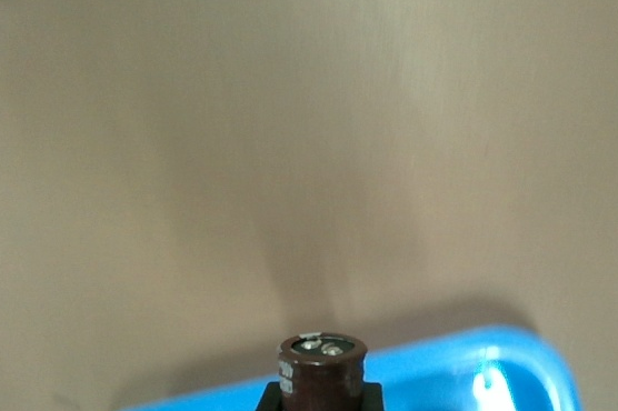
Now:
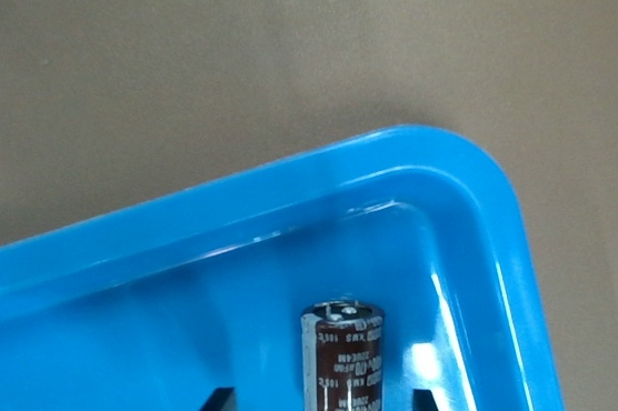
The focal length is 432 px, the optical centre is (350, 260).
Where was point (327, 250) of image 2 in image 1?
[435, 390]
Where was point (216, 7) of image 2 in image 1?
[372, 226]
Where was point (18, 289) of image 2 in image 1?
[245, 407]
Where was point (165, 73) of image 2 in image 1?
[335, 265]
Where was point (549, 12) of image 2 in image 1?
[602, 237]
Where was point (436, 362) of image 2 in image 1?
out of view
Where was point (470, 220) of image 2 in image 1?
[541, 387]
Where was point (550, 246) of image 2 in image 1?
[604, 399]
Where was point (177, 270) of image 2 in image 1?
hidden
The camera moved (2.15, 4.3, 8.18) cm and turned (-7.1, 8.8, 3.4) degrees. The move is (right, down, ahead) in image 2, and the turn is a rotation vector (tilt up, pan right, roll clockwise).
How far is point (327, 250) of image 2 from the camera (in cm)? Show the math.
Same point in image 1: (435, 390)
Lens distortion: small
Without the rotation = (435, 390) rotated by (7.1, -8.8, -3.4) degrees = (372, 328)
Parallax in y = 328 - 250 = 78 px
Pixels from centre = 328 - 260 = 68 px
Depth = (focal length · move down - pixels from centre · move ahead) / parallax = (432 · 4.3 - 68 · 8.18) / 78 = (1857.6 - 556.24) / 78 = 1301.36 / 78 = 16.7 cm
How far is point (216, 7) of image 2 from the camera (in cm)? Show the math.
Same point in image 1: (372, 226)
Lens distortion: small
Without the rotation = (372, 226) rotated by (7.1, -8.8, -3.4) degrees = (301, 172)
Parallax in y = 172 - 7 = 165 px
Pixels from centre = 172 - 260 = -88 px
Depth = (focal length · move down - pixels from centre · move ahead) / parallax = (432 · 4.3 - (-88) · 8.18) / 165 = (1857.6 - (-719.84)) / 165 = 2577.44 / 165 = 15.6 cm
